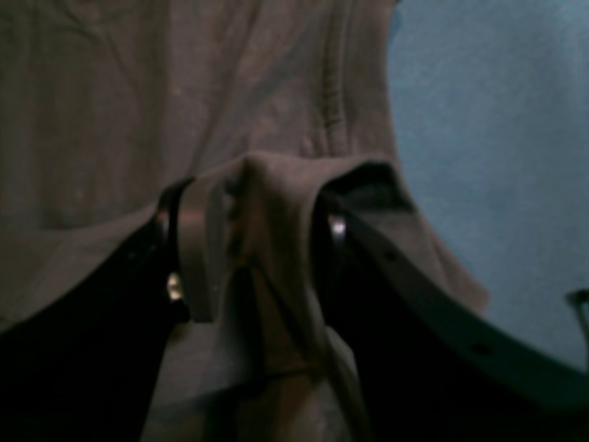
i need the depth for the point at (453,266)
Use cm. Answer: Looks like 14.3 cm.
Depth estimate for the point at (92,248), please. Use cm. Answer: The depth is 13.8 cm.
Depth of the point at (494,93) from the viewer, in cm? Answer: 15.3 cm, roughly.
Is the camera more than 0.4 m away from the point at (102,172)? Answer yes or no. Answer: no
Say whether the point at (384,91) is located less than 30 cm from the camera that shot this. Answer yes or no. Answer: yes
